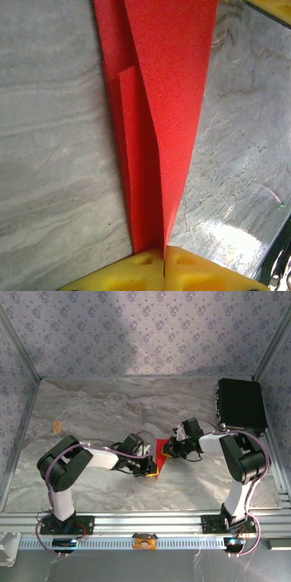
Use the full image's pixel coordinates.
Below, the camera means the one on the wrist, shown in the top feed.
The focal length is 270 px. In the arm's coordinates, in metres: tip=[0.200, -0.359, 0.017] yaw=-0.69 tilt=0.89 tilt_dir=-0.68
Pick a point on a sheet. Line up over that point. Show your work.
Sheet: at (172, 102)
Going straight down, the gripper lands at: (152, 257)
Gap right in the picture ≈ 0.005 m
Gap up in the picture ≈ 0.056 m
Picture right, in the arm's axes = (cos(yaw), sin(yaw)) = (cos(-0.69), sin(-0.69)) = (0.771, -0.637)
Picture up, in the arm's axes = (-sin(yaw), cos(yaw)) = (0.637, 0.771)
Move = gap right × picture right + gap up × picture up = 0.005 × (0.771, -0.637) + 0.056 × (0.637, 0.771) = (0.040, 0.040) m
Target = tip + move = (0.200, -0.359) + (0.040, 0.040) = (0.240, -0.319) m
Length of the move = √(0.040² + 0.040²) = 0.057 m
Lined up before the move (within 0.02 m)? 0.057 ≥ 0.02, so no
